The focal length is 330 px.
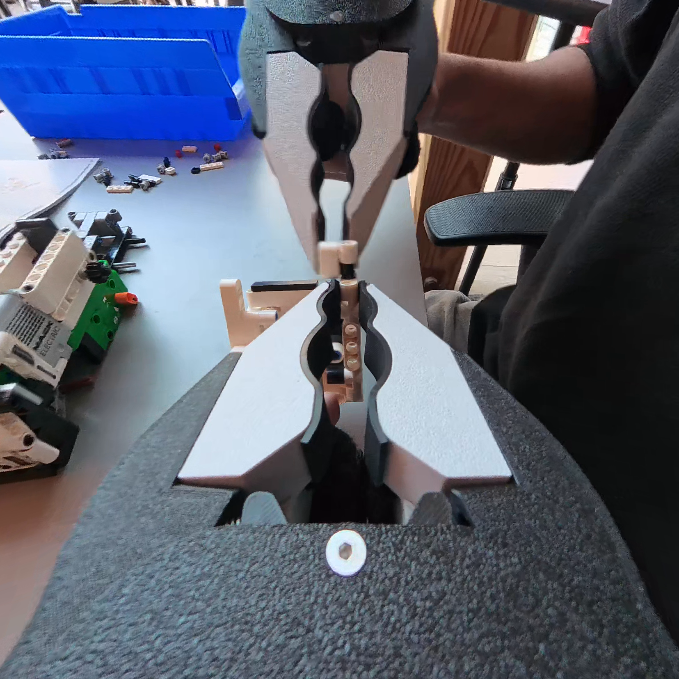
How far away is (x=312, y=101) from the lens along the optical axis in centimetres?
14.4

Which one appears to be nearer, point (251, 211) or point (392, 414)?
point (392, 414)

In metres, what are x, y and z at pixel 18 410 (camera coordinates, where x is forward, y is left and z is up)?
(0.146, 0.135, -0.029)

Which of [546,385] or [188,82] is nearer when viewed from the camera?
[546,385]

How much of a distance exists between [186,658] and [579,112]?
43.1 cm

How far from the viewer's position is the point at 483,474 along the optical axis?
6.5 centimetres

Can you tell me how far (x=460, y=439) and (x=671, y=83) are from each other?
0.772ft

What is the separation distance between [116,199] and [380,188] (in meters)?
0.320

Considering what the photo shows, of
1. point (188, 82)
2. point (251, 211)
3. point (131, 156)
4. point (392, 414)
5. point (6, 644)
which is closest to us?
point (392, 414)

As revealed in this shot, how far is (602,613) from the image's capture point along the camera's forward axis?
0.046 metres

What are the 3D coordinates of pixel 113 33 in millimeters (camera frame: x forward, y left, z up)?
(475, 331, 449)

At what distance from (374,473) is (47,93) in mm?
557

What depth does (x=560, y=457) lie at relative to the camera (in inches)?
2.65

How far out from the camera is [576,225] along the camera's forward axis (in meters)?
0.222

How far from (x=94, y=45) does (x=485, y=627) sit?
0.527 meters

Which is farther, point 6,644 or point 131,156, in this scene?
point 131,156

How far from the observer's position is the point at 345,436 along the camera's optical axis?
0.172m

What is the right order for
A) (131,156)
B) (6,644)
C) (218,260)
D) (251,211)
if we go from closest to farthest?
1. (6,644)
2. (218,260)
3. (251,211)
4. (131,156)

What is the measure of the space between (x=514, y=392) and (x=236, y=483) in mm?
260

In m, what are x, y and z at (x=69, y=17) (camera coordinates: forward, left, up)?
(0.465, 0.385, 0.462)

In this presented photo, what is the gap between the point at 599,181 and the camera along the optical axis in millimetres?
202

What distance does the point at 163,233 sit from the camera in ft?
0.989

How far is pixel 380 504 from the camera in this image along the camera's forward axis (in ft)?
0.497
